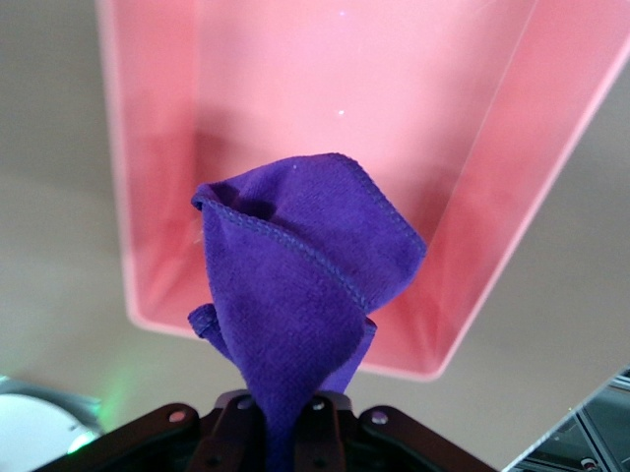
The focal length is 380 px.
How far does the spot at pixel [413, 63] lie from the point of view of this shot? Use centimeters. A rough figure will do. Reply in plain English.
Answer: The spot at pixel [413, 63] sits about 27 cm away.
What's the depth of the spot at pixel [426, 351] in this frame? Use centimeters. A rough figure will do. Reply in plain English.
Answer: 32 cm or so.
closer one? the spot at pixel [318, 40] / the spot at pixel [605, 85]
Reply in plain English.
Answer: That's the spot at pixel [605, 85].
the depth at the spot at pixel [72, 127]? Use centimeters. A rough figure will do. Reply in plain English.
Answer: 31 cm.
